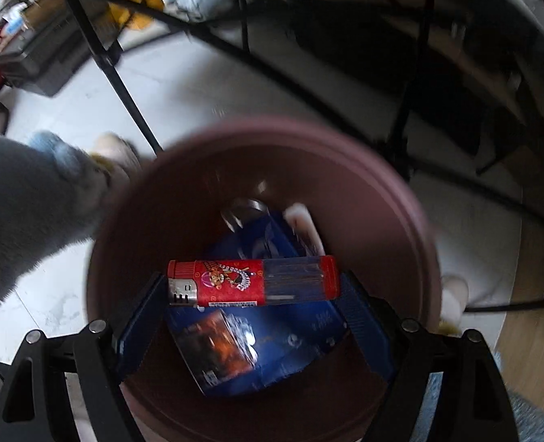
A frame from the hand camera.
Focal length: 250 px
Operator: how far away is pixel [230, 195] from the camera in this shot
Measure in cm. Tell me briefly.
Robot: From the lens, pixel [230, 195] is about 26.7 centimetres away.
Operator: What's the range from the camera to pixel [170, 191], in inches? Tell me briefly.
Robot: In this image, the depth of pixel [170, 191] is roughly 7.6 inches.
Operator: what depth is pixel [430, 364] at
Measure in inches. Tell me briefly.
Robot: Relative to the camera, pixel [430, 364] sits at a depth of 2.0 inches.
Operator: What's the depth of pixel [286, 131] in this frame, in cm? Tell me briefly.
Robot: Pixel [286, 131] is at a depth of 17.9 centimetres.
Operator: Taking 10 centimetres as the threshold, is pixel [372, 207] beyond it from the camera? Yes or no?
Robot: Yes
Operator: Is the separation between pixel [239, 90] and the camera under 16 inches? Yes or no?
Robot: No
